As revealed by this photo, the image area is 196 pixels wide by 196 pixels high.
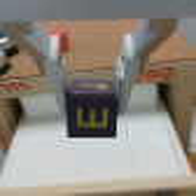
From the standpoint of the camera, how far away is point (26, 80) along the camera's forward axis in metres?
0.43

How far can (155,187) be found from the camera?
277 mm

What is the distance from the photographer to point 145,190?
0.909 ft

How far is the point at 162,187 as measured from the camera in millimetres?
276
